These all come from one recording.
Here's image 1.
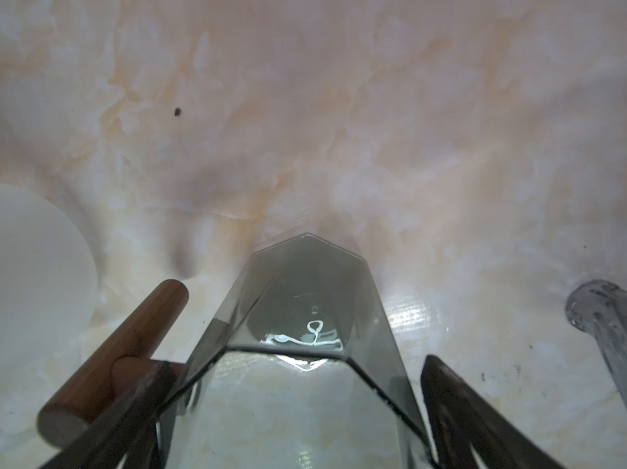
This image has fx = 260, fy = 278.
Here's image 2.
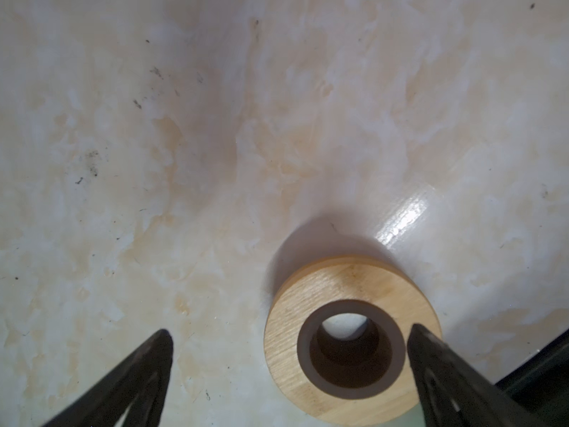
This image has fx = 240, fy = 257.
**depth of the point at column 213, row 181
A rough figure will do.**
Roughly 0.15 m from the viewpoint.

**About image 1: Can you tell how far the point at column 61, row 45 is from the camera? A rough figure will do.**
Maybe 0.13 m.

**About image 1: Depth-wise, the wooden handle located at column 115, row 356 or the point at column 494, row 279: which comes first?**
The nearer one is the wooden handle located at column 115, row 356.

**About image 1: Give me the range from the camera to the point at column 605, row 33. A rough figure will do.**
I'd estimate 0.14 m.

